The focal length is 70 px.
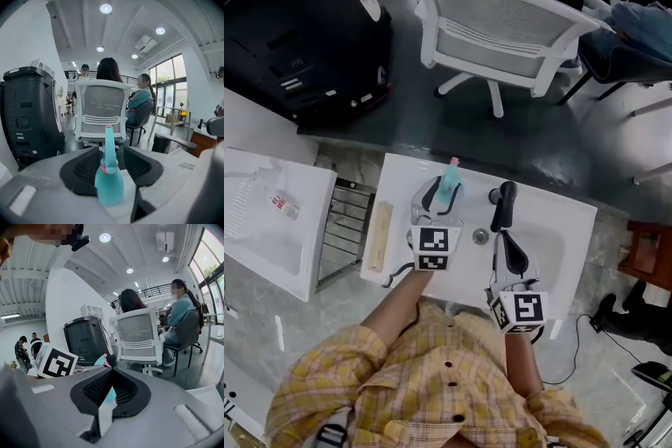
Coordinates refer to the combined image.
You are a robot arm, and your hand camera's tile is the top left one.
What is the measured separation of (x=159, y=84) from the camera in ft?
12.864

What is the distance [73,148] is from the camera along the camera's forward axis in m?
0.815

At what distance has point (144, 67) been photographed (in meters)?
4.497

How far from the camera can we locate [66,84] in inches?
126.39

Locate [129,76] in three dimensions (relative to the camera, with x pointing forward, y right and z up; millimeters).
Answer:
(5176, 1517, 3012)

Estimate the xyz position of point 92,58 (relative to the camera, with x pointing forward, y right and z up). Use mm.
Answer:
(4359, -1498, 4283)

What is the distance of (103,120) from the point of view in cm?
55.0

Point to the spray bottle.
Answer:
(109, 186)

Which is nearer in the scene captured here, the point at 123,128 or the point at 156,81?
the point at 123,128

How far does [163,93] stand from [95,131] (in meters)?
4.984

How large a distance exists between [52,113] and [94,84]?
622mm

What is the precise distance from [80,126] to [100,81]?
0.391m

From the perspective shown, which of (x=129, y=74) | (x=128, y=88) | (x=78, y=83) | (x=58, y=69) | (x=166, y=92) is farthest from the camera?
(x=129, y=74)

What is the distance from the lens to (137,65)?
4883mm

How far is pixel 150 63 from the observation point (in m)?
3.940

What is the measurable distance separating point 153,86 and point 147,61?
1860 mm

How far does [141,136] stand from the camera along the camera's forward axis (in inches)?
56.21

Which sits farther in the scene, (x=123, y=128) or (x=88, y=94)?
(x=123, y=128)
